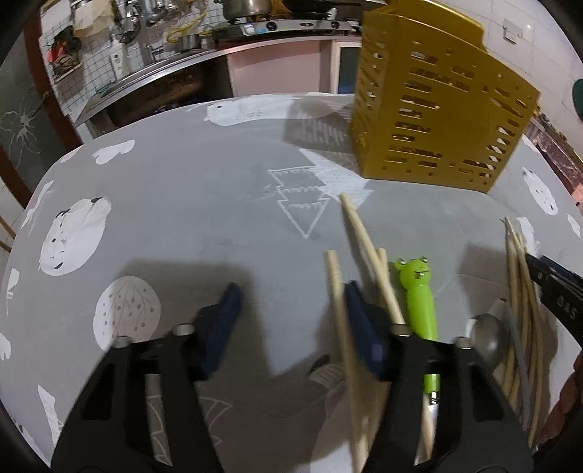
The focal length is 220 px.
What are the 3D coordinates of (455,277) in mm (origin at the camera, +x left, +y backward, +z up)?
(-110, -120, -31)

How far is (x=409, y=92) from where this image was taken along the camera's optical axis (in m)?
0.108

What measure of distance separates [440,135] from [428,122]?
1.7 centimetres

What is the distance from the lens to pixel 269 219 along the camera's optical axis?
0.148 meters

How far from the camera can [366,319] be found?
8.2cm

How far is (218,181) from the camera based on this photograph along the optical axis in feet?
0.554

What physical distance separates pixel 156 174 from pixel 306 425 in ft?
0.730

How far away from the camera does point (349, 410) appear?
0.084 meters

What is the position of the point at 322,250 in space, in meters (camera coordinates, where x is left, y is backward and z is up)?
(-0.019, -0.135, -0.011)

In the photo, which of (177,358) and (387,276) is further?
(387,276)

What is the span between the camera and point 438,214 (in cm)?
15.0

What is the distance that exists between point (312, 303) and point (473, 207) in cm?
16.9

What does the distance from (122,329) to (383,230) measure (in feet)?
0.605

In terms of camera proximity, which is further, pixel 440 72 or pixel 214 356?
pixel 440 72

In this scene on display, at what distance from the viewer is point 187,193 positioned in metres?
0.163

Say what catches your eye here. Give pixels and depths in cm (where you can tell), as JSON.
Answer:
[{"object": "metal spoon", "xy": [488, 334]}, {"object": "green frog-handled utensil", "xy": [418, 295], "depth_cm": 10.8}, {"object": "yellow slotted utensil holder", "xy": [433, 108], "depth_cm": 11.3}]

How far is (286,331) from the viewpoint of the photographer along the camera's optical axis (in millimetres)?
109

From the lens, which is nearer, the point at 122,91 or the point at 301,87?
the point at 122,91
